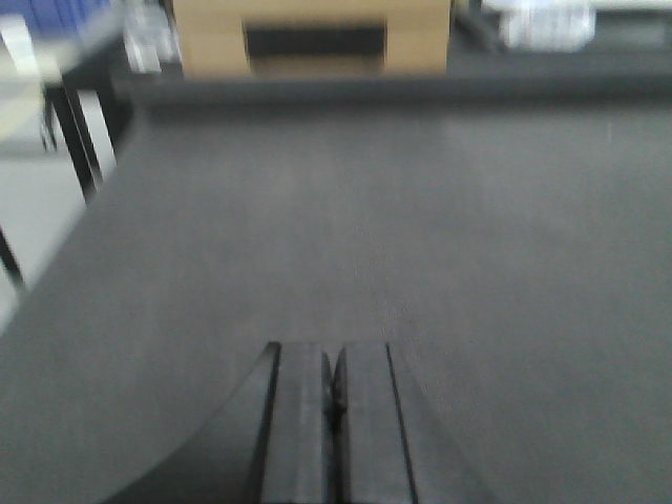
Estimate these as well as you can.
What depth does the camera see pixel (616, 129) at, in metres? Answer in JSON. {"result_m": 0.866}
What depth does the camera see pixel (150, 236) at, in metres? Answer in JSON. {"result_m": 0.634}
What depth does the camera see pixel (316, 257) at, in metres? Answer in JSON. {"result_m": 0.597}
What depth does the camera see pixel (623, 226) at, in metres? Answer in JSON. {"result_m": 0.641}
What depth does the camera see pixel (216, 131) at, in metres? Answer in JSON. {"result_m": 0.869}
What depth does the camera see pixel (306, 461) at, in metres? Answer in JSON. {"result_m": 0.076}
